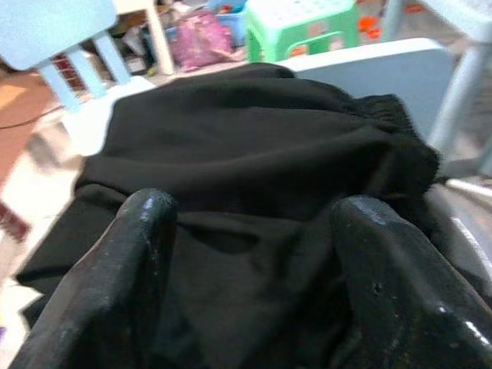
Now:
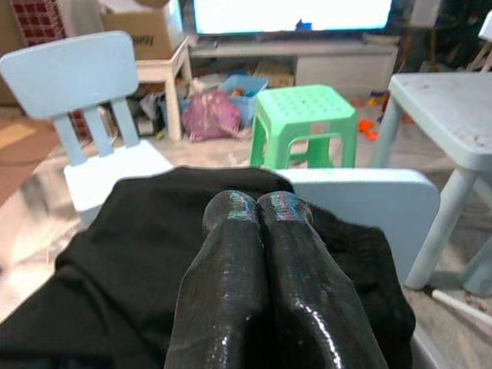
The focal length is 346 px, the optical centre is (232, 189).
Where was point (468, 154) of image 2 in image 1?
[483, 24]
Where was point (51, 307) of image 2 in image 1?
[78, 223]
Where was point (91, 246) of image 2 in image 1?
[103, 163]
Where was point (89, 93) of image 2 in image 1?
[68, 32]
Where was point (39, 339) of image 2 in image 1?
[74, 252]
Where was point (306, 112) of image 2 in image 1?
[302, 13]
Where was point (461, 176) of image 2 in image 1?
[475, 52]
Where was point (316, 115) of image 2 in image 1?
[312, 14]
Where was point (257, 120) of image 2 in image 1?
[250, 32]
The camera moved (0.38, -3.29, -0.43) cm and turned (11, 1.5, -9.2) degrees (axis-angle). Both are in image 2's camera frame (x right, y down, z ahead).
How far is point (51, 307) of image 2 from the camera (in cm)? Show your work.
Same point in image 1: (78, 223)
Lens distortion: small
With the camera's turn undone = (78, 223) rotated by (-11, -1.5, 9.2) degrees = (53, 265)
Disparity in y = 265 − 307 = -42 px
Pixels from centre = 265 − 189 = 76 px
Depth = (focal length × move down − pixels from centre × move ahead) ÷ disparity = (346 × (-3.29) − 76 × (-0.43)) ÷ (-42) = (-1138.34 − (-32.68)) ÷ (-42) = -1105.66 ÷ (-42) = 26.3 cm
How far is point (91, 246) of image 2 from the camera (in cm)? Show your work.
Same point in image 1: (103, 163)
Lens distortion: small
With the camera's turn undone = (103, 163) rotated by (-11, -1.5, 9.2) degrees = (93, 208)
Disparity in y = 208 − 246 = -38 px
Pixels from centre = 208 − 189 = 19 px
Depth = (focal length × move down − pixels from centre × move ahead) ÷ disparity = (346 × (-3.29) − 19 × (-0.43)) ÷ (-38) = (-1138.34 − (-8.17)) ÷ (-38) = -1130.17 ÷ (-38) = 29.7 cm
